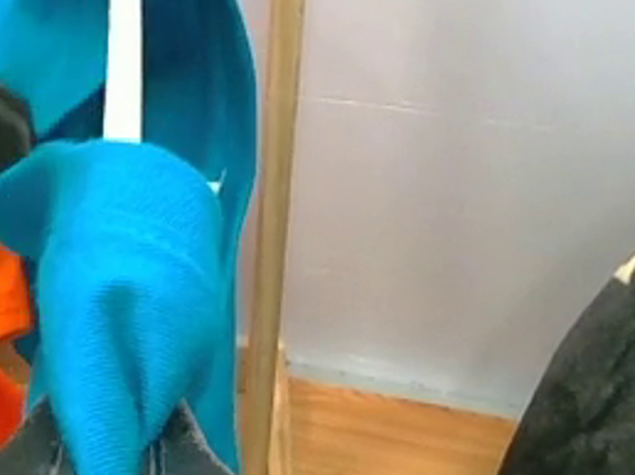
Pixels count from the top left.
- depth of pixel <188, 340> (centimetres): 11.4
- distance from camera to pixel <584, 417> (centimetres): 45.3
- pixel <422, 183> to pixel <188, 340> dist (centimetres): 63.9
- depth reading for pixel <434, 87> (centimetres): 70.6
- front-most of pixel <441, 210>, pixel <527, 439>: pixel <527, 439>
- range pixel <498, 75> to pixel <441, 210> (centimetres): 11.3
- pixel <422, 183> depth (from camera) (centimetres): 74.4
